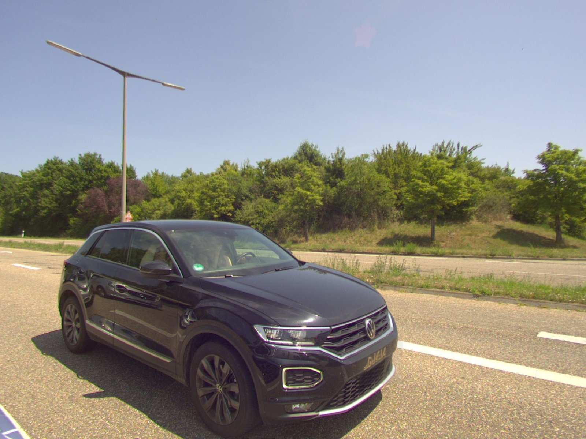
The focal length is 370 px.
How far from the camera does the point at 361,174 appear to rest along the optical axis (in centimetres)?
3043

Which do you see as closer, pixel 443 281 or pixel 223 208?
pixel 443 281

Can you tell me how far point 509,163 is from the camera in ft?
139

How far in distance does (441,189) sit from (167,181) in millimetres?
45711

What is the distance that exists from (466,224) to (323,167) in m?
15.4

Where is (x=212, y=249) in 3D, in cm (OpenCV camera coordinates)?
(-96, 35, 432)

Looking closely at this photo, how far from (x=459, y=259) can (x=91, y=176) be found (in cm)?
5512

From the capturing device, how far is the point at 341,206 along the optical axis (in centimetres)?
3106

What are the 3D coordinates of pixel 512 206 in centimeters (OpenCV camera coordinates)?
(1651, -97, 2877)

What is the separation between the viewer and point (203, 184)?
39869mm

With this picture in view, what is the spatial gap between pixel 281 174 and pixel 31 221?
58.4m

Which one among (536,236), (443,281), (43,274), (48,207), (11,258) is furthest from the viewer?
(48,207)

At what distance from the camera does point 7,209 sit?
68650 mm

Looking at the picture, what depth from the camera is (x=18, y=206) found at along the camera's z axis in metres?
64.4

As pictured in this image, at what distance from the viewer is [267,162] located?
121 feet

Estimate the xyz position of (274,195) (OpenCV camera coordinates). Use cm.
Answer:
(-191, -230, 3642)

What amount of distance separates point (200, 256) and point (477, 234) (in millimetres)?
27668

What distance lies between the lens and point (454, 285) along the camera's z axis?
309 inches

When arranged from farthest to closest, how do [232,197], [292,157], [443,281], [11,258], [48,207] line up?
[48,207], [292,157], [232,197], [11,258], [443,281]

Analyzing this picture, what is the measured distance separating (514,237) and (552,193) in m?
3.79

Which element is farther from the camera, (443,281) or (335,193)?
(335,193)

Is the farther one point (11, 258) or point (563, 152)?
point (563, 152)

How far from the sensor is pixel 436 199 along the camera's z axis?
2545cm
